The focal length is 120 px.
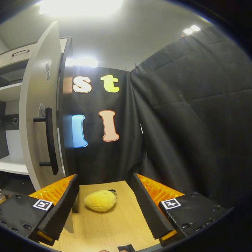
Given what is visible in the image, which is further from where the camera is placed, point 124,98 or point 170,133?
point 124,98

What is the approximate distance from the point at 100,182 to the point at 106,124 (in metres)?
0.61

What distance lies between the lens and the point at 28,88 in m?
0.12

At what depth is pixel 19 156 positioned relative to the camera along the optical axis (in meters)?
0.48

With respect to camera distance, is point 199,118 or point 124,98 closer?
point 199,118

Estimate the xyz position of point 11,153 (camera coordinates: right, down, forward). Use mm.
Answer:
(-789, 219, 446)

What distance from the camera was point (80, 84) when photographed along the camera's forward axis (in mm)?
977

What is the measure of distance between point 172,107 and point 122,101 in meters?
0.56

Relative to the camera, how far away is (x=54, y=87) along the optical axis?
29.9 cm

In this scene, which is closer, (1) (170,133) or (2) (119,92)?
(1) (170,133)

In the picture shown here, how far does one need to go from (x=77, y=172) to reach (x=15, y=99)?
0.82 metres

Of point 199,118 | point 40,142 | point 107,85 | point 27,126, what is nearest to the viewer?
point 27,126

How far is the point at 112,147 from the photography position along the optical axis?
1.00 metres

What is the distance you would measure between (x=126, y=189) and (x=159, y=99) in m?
0.87

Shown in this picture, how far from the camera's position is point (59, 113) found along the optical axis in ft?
1.16

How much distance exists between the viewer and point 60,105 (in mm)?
354

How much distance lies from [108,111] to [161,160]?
68.8 centimetres

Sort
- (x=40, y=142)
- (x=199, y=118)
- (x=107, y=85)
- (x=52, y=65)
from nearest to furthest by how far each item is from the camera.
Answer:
(x=40, y=142) → (x=52, y=65) → (x=199, y=118) → (x=107, y=85)

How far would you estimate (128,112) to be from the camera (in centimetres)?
115.7

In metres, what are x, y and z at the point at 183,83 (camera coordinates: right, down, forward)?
(0.441, -0.350, 0.693)

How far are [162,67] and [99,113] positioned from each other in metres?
0.76

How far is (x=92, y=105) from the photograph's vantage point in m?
0.99

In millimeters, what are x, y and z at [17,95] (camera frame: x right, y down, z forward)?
(-599, -211, 388)
